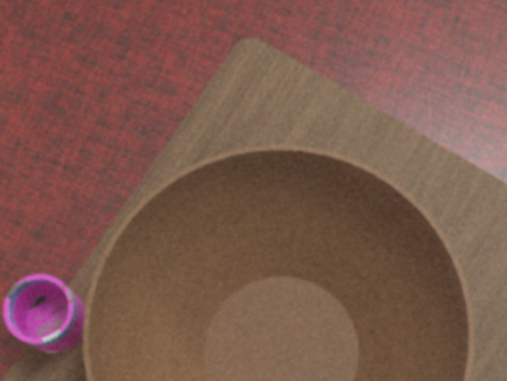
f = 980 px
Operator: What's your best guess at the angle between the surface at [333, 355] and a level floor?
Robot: 0°
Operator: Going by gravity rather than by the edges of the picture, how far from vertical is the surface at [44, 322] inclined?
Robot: 90°
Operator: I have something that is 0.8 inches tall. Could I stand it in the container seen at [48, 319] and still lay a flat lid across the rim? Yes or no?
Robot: yes
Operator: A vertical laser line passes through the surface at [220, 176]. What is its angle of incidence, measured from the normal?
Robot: 73°
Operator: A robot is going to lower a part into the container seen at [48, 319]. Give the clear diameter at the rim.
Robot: 1.5 inches
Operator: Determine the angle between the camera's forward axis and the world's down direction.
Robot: 18°
